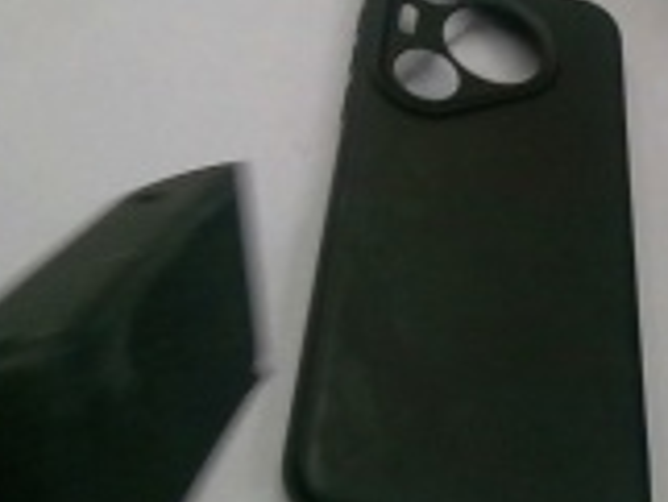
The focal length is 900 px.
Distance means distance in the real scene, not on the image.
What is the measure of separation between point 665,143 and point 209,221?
199 millimetres

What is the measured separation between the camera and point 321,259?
0.206 m

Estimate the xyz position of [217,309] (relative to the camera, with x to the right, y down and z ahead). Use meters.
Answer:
(-0.010, 0.005, 0.089)

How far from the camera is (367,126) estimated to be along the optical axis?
222mm

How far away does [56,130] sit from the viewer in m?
0.220

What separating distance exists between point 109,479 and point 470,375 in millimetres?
130

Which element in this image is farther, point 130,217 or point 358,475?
point 358,475

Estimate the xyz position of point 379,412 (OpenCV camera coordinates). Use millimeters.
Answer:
(10, 33, 188)

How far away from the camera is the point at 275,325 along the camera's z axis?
8.04 inches

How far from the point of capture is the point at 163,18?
0.242 meters

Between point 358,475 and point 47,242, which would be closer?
point 358,475

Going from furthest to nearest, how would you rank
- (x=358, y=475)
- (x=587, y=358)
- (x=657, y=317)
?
1. (x=657, y=317)
2. (x=587, y=358)
3. (x=358, y=475)

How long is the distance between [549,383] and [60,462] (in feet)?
0.473

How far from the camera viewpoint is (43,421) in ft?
0.222

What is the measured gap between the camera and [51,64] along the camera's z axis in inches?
9.00

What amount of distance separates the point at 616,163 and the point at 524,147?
0.027 metres

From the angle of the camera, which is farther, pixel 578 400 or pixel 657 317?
pixel 657 317

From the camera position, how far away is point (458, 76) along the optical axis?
0.235 m

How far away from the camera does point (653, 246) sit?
0.764ft

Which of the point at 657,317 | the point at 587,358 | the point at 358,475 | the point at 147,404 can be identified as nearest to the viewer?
the point at 147,404

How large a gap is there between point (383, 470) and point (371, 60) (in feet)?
0.345

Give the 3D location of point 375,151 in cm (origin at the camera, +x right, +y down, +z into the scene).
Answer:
(1.1, -2.4, 22.0)

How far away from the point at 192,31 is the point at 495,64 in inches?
3.19
